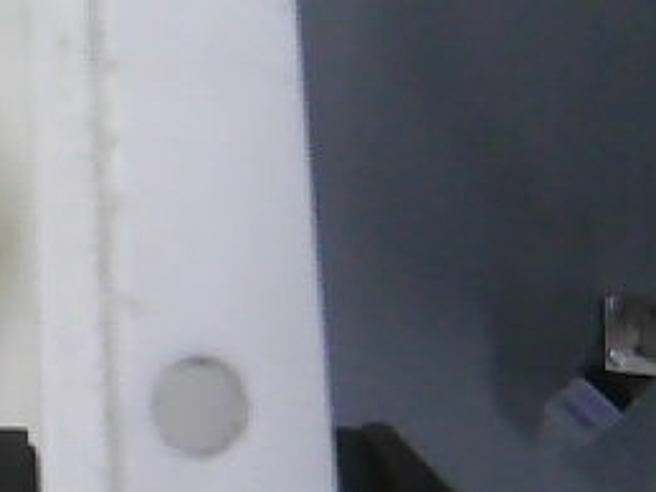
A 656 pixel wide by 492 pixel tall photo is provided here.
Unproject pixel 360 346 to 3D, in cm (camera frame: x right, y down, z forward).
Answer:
(2.8, 8.9, 114.0)

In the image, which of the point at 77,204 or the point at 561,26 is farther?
the point at 561,26

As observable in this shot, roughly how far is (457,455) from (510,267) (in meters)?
0.181

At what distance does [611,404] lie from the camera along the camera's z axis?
3.732ft

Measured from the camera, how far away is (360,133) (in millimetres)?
1200

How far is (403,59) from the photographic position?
49.06 inches

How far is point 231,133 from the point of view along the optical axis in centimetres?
8.8

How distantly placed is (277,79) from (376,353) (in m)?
1.057

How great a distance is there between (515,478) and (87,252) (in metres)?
1.087

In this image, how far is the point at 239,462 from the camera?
0.081m

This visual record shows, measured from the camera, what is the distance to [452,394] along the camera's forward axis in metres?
1.152

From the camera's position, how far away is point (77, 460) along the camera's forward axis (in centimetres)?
8.6

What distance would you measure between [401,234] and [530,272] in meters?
0.123

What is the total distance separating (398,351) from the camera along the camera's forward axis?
1.146 meters

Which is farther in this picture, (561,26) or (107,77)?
(561,26)

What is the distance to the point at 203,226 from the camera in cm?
8.5

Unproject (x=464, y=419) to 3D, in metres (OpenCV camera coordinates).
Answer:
(0.118, 0.152, 1.147)

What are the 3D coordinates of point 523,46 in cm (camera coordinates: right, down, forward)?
(19.0, -19.8, 127.5)

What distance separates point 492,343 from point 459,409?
0.069 meters

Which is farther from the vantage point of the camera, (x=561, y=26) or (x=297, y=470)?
(x=561, y=26)

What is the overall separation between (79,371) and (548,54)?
1.228 m
